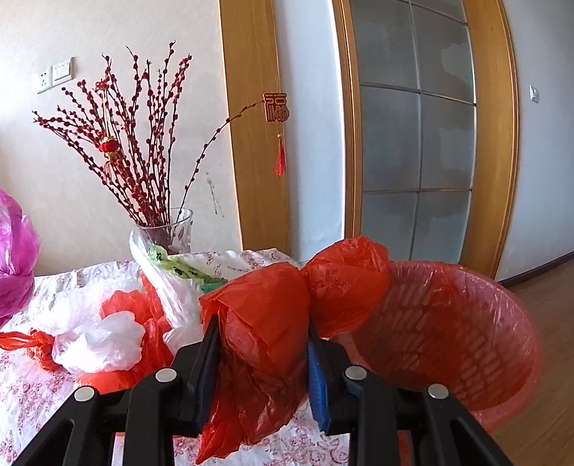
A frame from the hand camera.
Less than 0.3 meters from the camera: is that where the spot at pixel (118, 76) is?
No
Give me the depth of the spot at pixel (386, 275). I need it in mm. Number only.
120
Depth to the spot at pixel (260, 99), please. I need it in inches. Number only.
29
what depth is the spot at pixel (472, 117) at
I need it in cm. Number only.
120
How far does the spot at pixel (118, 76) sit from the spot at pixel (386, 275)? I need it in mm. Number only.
901
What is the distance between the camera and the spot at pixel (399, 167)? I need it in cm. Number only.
125
